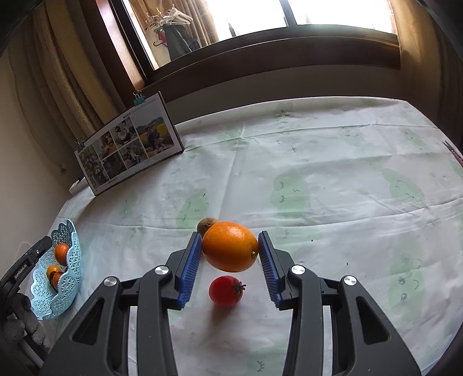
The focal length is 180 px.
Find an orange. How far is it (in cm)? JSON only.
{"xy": [230, 246], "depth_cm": 10.9}
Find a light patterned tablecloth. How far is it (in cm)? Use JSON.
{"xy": [318, 179], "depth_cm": 19.6}
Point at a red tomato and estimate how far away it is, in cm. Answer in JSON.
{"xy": [226, 291], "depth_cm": 12.4}
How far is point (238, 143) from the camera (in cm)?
30.9
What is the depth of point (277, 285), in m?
0.072
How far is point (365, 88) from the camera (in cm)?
44.0
